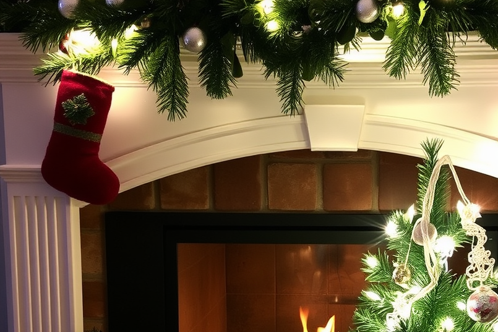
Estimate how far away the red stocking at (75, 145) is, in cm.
236.1
